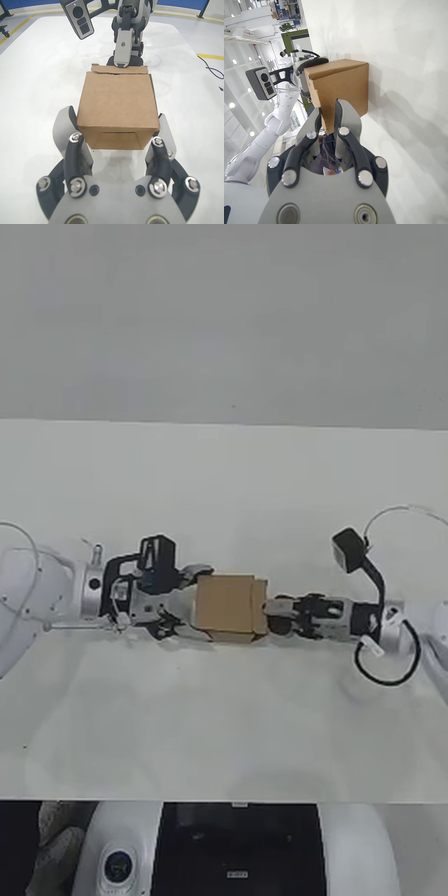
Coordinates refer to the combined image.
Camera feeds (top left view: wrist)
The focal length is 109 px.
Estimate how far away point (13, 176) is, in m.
0.135
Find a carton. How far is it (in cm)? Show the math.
Position in the image: (116, 99)
Endpoints: (79, 106), (157, 107)
Size in the image = sqrt((157 - 79)^2 + (107 - 106)^2) = 78 px
Actual size: about 7.9 cm
Depth = focal length * actual size / size in the image = 109 * 7.9 / 78 = 11.0 cm
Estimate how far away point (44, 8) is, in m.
2.176
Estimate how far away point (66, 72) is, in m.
0.249
